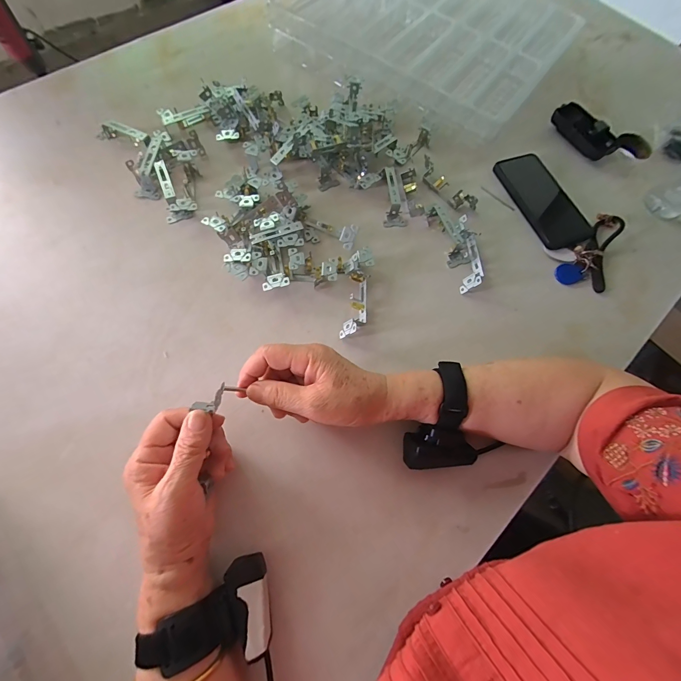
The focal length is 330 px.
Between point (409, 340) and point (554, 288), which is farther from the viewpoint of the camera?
point (554, 288)

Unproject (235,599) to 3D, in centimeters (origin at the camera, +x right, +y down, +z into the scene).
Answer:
(-8.7, 21.4, 27.4)

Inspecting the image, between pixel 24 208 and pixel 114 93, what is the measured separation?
0.24 m

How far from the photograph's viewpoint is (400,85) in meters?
0.52

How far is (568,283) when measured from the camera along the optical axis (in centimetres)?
46.3

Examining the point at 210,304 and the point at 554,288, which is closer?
the point at 210,304

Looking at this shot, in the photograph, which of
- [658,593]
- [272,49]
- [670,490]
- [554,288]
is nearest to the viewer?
[658,593]

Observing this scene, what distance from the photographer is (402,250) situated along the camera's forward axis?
459 mm

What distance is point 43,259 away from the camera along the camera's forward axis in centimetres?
41.9

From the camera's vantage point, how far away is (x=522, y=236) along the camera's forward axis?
0.48 m

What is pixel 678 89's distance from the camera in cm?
56.3

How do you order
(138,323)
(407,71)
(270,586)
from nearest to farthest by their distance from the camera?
1. (270,586)
2. (138,323)
3. (407,71)

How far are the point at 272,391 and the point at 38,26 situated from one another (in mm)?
2426

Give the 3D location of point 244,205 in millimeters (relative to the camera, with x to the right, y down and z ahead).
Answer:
(-127, -179, 439)

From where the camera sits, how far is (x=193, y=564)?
269 millimetres

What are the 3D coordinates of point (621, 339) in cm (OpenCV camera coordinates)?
(37.1, -0.1, 43.9)

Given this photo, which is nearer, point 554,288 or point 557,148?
point 554,288

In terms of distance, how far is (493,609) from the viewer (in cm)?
22.8

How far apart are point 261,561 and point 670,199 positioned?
732mm

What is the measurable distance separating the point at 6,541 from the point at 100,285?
0.906 feet

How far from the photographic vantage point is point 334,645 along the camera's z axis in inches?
11.85

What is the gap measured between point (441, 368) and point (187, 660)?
1.023 ft

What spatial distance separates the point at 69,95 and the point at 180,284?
0.40 meters
